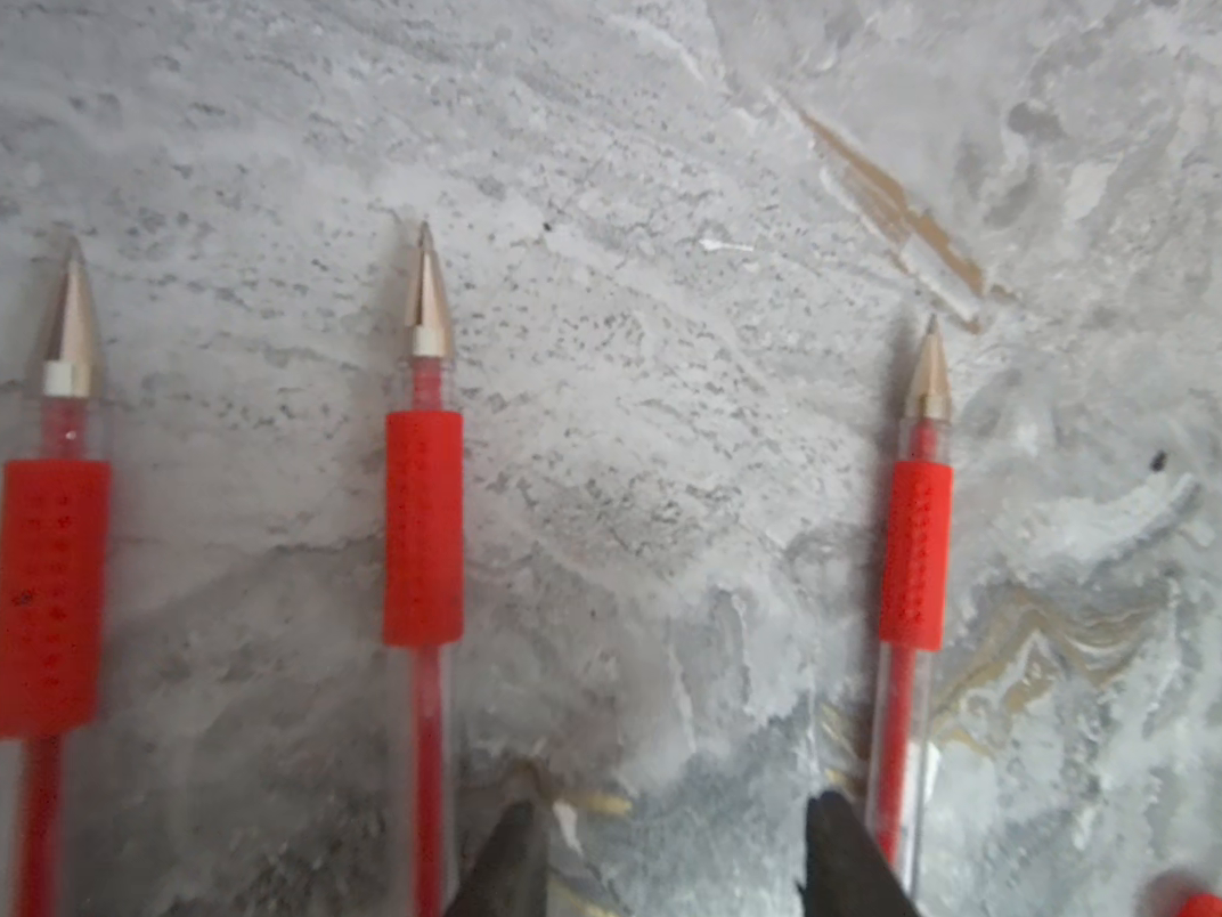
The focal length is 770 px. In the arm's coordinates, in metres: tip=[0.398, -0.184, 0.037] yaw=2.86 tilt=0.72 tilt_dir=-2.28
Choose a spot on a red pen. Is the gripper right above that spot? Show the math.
Red pen: at (47, 618)
Going straight down, the gripper lands at: (629, 780)
Gap right in the image: about -0.072 m
Gap up in the image: about 0.025 m
Image right, in the arm's axes = (cos(yaw), sin(yaw)) = (cos(2.86), sin(2.86)) = (-0.961, 0.278)
Image up, in the arm's axes = (-sin(yaw), cos(yaw)) = (-0.278, -0.961)
Move = gap right * image right + gap up * image up = -0.072 * (-0.961, 0.278) + 0.025 * (-0.278, -0.961) = (0.062, -0.044) m
New position = tip + move = (0.398, -0.184) + (0.062, -0.044) = (0.460, -0.228) m
Distance to move = sqrt(0.062^2 + (-0.044)^2) = 0.076 m
Lined up (within 0.02 m)? 0.076 >= 0.02, so no
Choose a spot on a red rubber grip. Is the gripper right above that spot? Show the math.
Red rubber grip: at (54, 518)
Going straight down, the gripper lands at: (629, 780)
Gap right in the image: about -0.073 m
Gap up in the image: about 0.035 m
Image right, in the arm's axes = (cos(yaw), sin(yaw)) = (cos(2.86), sin(2.86)) = (-0.961, 0.278)
Image up, in the arm's axes = (-sin(yaw), cos(yaw)) = (-0.278, -0.961)
Move = gap right * image right + gap up * image up = -0.073 * (-0.961, 0.278) + 0.035 * (-0.278, -0.961) = (0.060, -0.054) m
New position = tip + move = (0.398, -0.184) + (0.060, -0.054) = (0.458, -0.238) m
Distance to move = sqrt(0.060^2 + (-0.054)^2) = 0.081 m
Lined up (within 0.02 m)? 0.081 >= 0.02, so no
